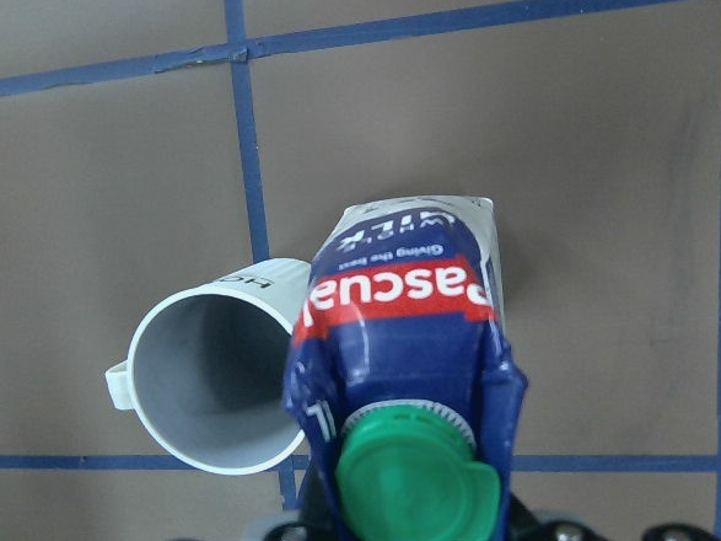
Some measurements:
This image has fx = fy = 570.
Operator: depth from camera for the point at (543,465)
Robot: 12.5 inches.
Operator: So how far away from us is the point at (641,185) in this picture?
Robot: 11.1 inches.
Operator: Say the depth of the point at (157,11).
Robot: 12.2 inches.
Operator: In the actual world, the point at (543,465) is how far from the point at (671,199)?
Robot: 6.1 inches.
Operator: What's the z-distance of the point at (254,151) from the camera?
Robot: 12.4 inches.
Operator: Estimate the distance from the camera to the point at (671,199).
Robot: 11.1 inches.
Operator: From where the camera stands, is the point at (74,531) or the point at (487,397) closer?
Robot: The point at (487,397).
